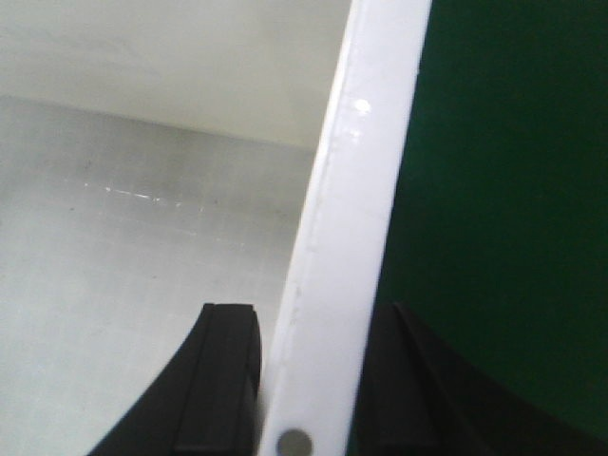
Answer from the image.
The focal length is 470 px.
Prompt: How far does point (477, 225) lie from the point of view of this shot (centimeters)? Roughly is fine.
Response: About 35 centimeters.

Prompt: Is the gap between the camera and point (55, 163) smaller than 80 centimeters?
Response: Yes.

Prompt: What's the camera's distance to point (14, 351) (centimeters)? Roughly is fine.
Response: About 31 centimeters.

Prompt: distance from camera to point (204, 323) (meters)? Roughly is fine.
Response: About 0.10 meters.

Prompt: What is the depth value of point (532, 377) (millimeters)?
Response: About 326 millimeters.

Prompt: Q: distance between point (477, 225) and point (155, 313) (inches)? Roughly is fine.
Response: About 9 inches.

